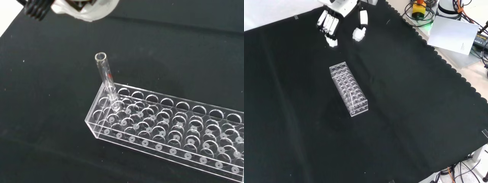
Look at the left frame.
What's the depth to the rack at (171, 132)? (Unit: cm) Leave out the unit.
40.2

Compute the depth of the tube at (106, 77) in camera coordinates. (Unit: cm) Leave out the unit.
34.6

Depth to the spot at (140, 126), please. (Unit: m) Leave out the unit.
0.415

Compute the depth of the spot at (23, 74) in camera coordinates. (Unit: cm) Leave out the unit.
52.0

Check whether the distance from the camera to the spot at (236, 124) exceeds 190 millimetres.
yes

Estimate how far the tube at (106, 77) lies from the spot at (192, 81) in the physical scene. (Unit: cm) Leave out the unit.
19.4

